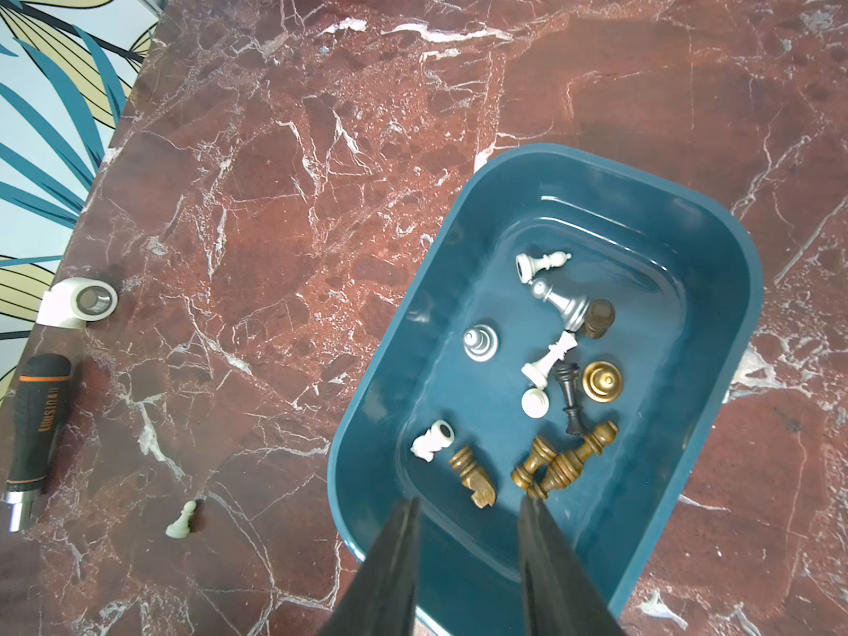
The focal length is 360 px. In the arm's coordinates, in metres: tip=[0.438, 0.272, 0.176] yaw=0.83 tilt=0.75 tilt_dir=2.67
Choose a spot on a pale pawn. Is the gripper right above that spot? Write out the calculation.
Pale pawn: at (179, 529)
Going straight down, the gripper lands at: (523, 454)
Error right in the image: about -0.282 m
Error up in the image: about -0.064 m
Image right, in the arm's axes = (cos(yaw), sin(yaw)) = (cos(0.83), sin(0.83)) = (0.675, 0.738)
Image up, in the arm's axes = (-sin(yaw), cos(yaw)) = (-0.738, 0.675)
Move = error right * image right + error up * image up = -0.282 * (0.675, 0.738) + (-0.064) * (-0.738, 0.675) = (-0.143, -0.251) m
Goal = tip + move = (0.438, 0.272) + (-0.143, -0.251) = (0.295, 0.021) m
Distance to move = sqrt((-0.143)^2 + (-0.251)^2) = 0.289 m
Lined up (within 0.02 m)? 0.289 >= 0.02, so no
